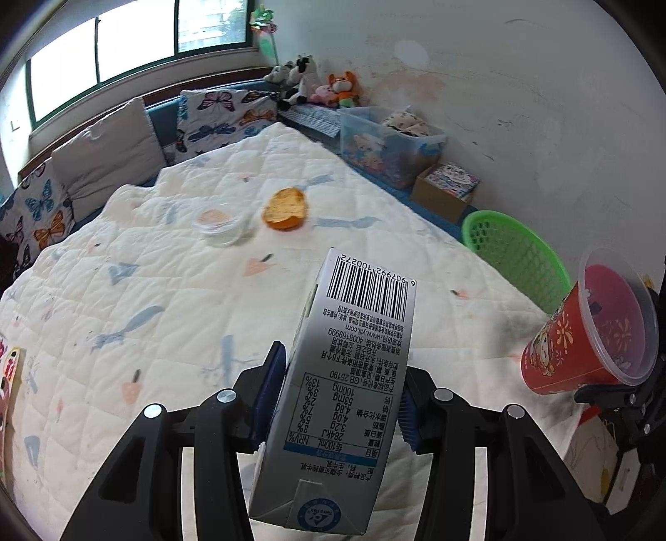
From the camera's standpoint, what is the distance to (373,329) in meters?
0.092

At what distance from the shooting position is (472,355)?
0.694 ft

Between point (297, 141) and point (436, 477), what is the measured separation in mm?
531

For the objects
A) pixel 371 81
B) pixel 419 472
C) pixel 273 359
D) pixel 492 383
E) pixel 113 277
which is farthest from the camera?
pixel 371 81

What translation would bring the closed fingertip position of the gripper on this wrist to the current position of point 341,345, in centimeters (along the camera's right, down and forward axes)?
(0.3, -1.3, -4.3)

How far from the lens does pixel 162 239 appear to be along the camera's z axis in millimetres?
275

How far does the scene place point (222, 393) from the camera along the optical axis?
76 millimetres

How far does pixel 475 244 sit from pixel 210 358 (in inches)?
20.83

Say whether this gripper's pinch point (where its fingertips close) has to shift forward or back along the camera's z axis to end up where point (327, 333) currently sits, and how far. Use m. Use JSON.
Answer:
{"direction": "back", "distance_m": 0.041}

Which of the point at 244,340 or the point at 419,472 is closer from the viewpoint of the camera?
the point at 419,472

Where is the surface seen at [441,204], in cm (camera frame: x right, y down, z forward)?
(40.3, -28.9, 85.4)

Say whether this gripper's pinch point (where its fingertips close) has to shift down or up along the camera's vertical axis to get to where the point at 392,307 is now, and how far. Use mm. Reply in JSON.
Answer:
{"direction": "up", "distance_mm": 25}

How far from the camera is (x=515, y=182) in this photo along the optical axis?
0.774 metres

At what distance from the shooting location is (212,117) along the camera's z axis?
3.454 feet

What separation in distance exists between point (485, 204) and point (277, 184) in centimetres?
96.7

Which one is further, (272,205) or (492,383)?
(272,205)

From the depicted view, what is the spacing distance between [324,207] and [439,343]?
22.4 centimetres

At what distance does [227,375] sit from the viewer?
7.25 inches

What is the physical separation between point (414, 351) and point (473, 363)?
62 mm

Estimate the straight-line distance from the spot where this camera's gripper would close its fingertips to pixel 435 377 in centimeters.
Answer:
12.1

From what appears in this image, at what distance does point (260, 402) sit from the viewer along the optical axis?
7.4 cm

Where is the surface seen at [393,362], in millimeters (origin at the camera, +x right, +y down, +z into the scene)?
(22, 28, 87)

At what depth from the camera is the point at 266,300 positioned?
0.233 meters

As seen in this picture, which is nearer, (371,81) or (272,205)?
(272,205)

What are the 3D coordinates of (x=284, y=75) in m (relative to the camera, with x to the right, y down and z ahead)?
(-0.293, -1.296, 1.193)

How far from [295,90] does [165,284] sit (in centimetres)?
152.9

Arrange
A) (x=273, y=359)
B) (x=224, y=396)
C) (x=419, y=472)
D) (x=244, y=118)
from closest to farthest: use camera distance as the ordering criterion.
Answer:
1. (x=224, y=396)
2. (x=273, y=359)
3. (x=419, y=472)
4. (x=244, y=118)
